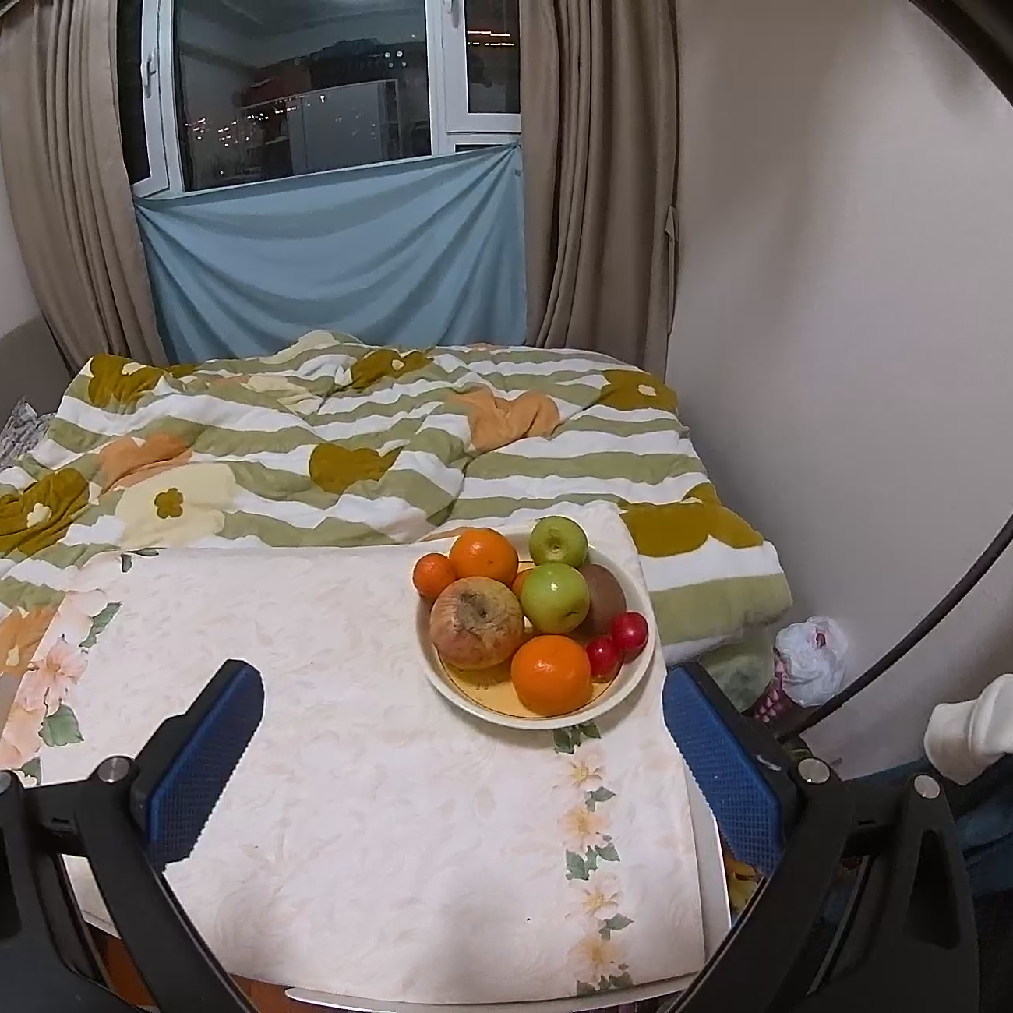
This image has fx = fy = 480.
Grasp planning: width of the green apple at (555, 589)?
Around 5 cm

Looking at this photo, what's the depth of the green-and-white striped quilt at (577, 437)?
Around 95 cm

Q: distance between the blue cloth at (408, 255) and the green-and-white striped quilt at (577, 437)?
Around 91 cm

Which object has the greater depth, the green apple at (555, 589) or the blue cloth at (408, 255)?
The blue cloth

